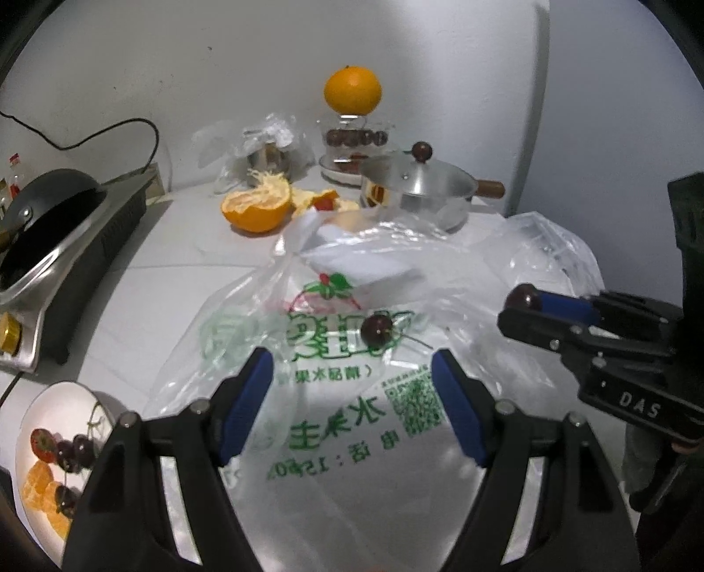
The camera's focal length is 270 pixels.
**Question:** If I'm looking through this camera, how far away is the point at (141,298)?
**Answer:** approx. 24.4 cm

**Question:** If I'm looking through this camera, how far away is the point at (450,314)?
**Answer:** approx. 21.3 cm

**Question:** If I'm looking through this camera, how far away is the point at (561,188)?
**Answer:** approx. 37.4 cm

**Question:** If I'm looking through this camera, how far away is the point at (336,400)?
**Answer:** approx. 18.0 cm

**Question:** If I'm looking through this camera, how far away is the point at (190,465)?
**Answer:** approx. 4.8 cm

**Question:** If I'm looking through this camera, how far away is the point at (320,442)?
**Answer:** approx. 15.6 cm

